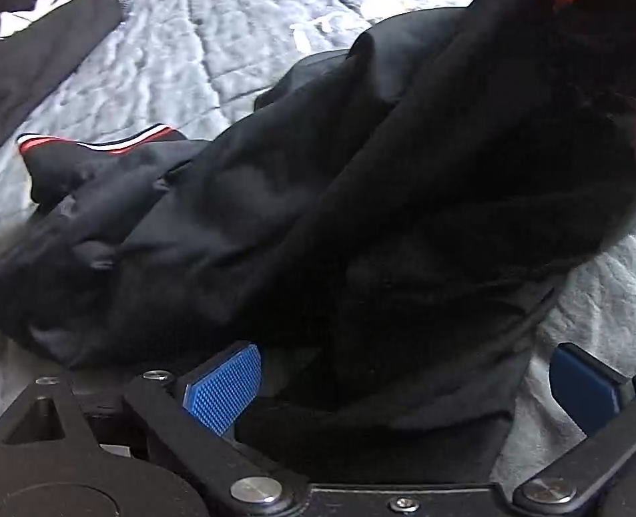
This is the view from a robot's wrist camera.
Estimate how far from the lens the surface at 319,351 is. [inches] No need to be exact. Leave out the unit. 8
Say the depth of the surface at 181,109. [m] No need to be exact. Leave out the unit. 0.40
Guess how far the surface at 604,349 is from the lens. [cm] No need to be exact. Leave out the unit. 17
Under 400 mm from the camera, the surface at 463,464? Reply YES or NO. YES
